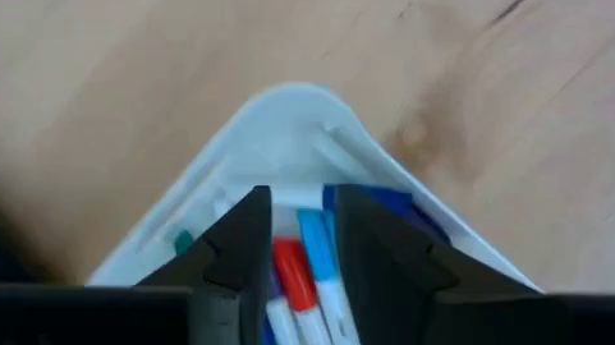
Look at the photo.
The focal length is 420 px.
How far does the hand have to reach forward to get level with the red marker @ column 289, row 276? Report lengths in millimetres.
Approximately 74 mm.
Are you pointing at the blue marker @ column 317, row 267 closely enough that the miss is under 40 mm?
Nope.
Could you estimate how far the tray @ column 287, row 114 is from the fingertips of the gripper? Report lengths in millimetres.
Approximately 108 mm.
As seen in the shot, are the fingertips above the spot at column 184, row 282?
Yep.
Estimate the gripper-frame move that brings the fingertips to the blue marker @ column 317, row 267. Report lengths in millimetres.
Right: 23 mm / down: 80 mm / forward: 75 mm.
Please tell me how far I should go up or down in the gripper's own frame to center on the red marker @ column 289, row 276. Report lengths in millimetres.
Down: 85 mm.
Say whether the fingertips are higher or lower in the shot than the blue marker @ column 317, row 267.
Higher.
